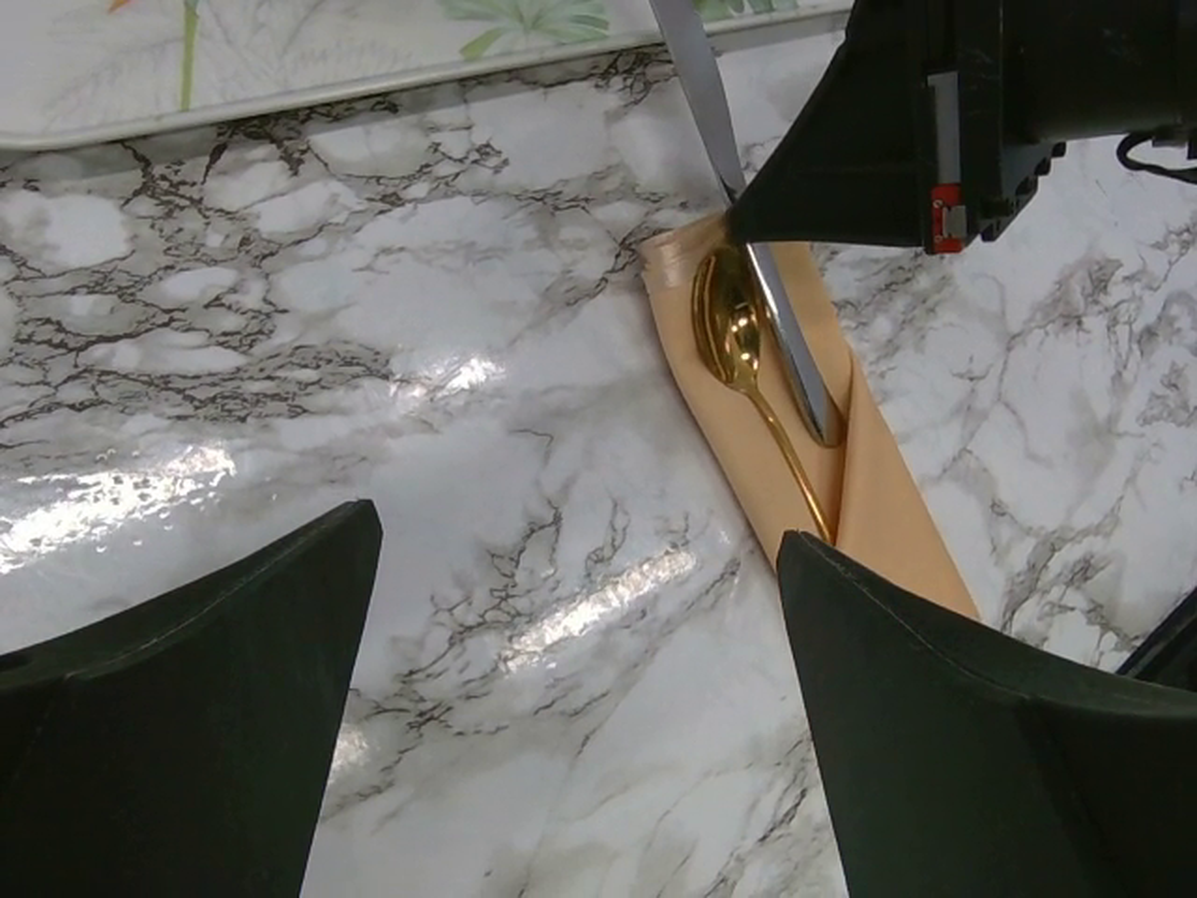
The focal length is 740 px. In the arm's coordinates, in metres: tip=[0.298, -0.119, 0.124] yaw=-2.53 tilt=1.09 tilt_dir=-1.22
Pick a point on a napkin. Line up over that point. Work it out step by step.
Napkin: at (883, 524)
Spot straight below the gripper: (442, 559)
Offset right in the image ≈ 0.180 m
Offset up in the image ≈ 0.015 m
Image right, in the arm's axes = (cos(yaw), sin(yaw)) = (cos(-2.53), sin(-2.53)) = (-0.819, -0.574)
Image up, in the arm's axes = (-sin(yaw), cos(yaw)) = (0.574, -0.819)
Move = offset right · image right + offset up · image up = 0.180 · (-0.819, -0.574) + 0.015 · (0.574, -0.819) = (-0.139, -0.116) m
Target = tip + move = (0.298, -0.119) + (-0.139, -0.116) = (0.159, -0.235) m
Length of the move = √((-0.139)² + (-0.116)²) = 0.181 m
Lined up before moving (within 0.02 m)? 0.181 ≥ 0.02, so no
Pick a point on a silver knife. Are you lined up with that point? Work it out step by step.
Silver knife: at (707, 92)
Spot straight below the gripper: (442, 559)
Offset right in the image ≈ 0.080 m
Offset up in the image ≈ 0.168 m
Image right, in the arm's axes = (cos(yaw), sin(yaw)) = (cos(-2.53), sin(-2.53)) = (-0.819, -0.574)
Image up, in the arm's axes = (-sin(yaw), cos(yaw)) = (0.574, -0.819)
Move = offset right · image right + offset up · image up = 0.080 · (-0.819, -0.574) + 0.168 · (0.574, -0.819) = (0.031, -0.184) m
Target = tip + move = (0.298, -0.119) + (0.031, -0.184) = (0.329, -0.303) m
Length of the move = √(0.031² + (-0.184)²) = 0.187 m
Lined up (within 0.02 m)? 0.187 ≥ 0.02, so no
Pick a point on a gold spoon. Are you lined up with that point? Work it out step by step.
Gold spoon: at (724, 285)
Spot straight below the gripper: (442, 559)
Offset right in the image ≈ 0.098 m
Offset up in the image ≈ 0.103 m
Image right, in the arm's axes = (cos(yaw), sin(yaw)) = (cos(-2.53), sin(-2.53)) = (-0.819, -0.574)
Image up, in the arm's axes = (-sin(yaw), cos(yaw)) = (0.574, -0.819)
Move = offset right · image right + offset up · image up = 0.098 · (-0.819, -0.574) + 0.103 · (0.574, -0.819) = (-0.021, -0.141) m
Target = tip + move = (0.298, -0.119) + (-0.021, -0.141) = (0.277, -0.260) m
Length of the move = √((-0.021)² + (-0.141)²) = 0.143 m
Lined up (within 0.02 m)? 0.143 ≥ 0.02, so no
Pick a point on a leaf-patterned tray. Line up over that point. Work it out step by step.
Leaf-patterned tray: at (98, 70)
Spot straight below the gripper: (442, 559)
Offset right in the image ≈ -0.108 m
Offset up in the image ≈ 0.138 m
Image right, in the arm's axes = (cos(yaw), sin(yaw)) = (cos(-2.53), sin(-2.53)) = (-0.819, -0.574)
Image up, in the arm's axes = (-sin(yaw), cos(yaw)) = (0.574, -0.819)
Move = offset right · image right + offset up · image up = -0.108 · (-0.819, -0.574) + 0.138 · (0.574, -0.819) = (0.168, -0.051) m
Target = tip + move = (0.298, -0.119) + (0.168, -0.051) = (0.466, -0.170) m
Length of the move = √(0.168² + (-0.051)²) = 0.176 m
Lined up before moving (within 0.02 m)? 0.176 ≥ 0.02, so no
